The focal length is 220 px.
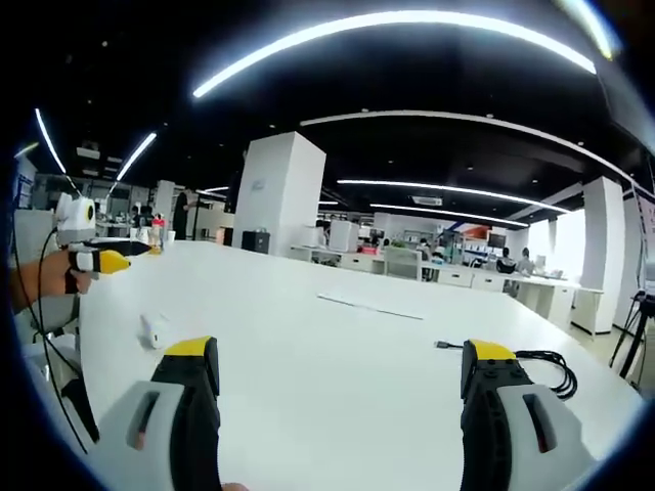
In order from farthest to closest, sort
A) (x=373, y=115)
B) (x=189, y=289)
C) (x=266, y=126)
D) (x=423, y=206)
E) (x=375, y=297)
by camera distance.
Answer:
(x=423, y=206) > (x=266, y=126) > (x=373, y=115) > (x=375, y=297) > (x=189, y=289)

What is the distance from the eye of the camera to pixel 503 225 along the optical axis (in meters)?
4.903

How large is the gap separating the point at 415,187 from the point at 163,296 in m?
5.270

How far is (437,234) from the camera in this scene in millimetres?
5196

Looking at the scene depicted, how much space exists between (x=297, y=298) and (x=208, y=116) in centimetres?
374.5

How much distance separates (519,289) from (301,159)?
4024 millimetres

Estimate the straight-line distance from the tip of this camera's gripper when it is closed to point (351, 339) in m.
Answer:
0.244

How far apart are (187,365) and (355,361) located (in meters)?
0.249

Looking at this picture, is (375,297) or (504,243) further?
(504,243)

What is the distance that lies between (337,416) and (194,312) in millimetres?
325

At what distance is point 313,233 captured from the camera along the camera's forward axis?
9.917ft

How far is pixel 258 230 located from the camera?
3.239 m

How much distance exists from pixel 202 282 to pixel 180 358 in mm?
562

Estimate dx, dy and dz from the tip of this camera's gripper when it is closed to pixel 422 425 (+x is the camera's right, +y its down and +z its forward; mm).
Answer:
(69, 115, 20)

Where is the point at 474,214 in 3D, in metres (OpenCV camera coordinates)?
(3.730, -0.996, 5.125)

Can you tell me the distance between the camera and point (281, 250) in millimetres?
3200

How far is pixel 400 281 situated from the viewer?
3.268 feet

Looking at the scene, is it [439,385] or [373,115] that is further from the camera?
[373,115]

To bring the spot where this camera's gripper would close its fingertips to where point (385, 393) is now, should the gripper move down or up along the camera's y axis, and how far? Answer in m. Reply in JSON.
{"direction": "down", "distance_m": 0.109}

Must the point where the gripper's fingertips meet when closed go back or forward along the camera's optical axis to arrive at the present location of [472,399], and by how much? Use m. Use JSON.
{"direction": "back", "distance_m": 0.069}

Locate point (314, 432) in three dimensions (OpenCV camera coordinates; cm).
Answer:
(-2.2, 15.9, 13.8)

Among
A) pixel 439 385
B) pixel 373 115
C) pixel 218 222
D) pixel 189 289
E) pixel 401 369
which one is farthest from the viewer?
pixel 218 222

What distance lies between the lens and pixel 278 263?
3.738 feet

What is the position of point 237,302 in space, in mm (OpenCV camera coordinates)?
(-232, 119, 444)

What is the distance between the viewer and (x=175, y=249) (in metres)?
1.058

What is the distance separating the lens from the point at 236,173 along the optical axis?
368.4 cm

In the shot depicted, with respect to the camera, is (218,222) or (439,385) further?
(218,222)
